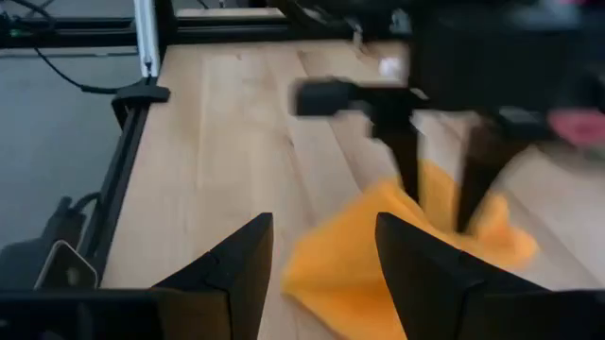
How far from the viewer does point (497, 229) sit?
22.9 centimetres

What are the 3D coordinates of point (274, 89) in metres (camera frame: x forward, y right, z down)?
(0.396, -0.034, -0.107)

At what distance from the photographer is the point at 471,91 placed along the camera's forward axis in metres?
0.118

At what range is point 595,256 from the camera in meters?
0.232

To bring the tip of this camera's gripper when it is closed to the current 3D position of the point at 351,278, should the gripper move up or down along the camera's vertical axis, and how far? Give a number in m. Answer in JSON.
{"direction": "down", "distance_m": 0.050}

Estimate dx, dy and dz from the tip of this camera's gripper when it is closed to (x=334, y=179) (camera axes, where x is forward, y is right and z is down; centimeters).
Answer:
(17.1, 2.0, -1.1)

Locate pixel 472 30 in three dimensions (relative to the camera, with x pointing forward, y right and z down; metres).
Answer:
(0.107, 0.061, -0.050)

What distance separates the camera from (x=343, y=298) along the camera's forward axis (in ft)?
0.640

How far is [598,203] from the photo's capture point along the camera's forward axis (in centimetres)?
27.4

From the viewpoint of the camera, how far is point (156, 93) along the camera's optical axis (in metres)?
0.361

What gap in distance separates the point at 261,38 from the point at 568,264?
0.490 meters

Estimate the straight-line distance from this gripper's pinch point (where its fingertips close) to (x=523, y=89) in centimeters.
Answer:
9.0

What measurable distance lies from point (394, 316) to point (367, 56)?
0.414 m

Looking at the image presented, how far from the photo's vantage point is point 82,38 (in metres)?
0.461

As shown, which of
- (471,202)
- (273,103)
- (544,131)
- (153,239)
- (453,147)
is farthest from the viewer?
(273,103)

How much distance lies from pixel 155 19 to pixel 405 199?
421mm

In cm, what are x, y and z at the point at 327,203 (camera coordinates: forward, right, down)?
(25.8, 2.3, 2.7)

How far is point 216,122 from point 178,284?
29.7 cm

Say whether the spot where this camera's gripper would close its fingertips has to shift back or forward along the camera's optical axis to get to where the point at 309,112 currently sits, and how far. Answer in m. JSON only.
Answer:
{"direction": "forward", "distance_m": 0.069}

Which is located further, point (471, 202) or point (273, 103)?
point (273, 103)

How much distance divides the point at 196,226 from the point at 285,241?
0.232 ft

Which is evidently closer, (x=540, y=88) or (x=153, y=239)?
(x=540, y=88)

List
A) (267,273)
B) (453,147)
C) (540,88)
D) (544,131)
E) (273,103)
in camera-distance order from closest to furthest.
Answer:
(267,273) < (540,88) < (544,131) < (453,147) < (273,103)

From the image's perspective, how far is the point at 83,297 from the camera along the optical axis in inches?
1.32

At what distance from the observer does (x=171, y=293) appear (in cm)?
3.7

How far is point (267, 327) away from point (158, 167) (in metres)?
0.177

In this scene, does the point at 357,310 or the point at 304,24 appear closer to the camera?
the point at 357,310
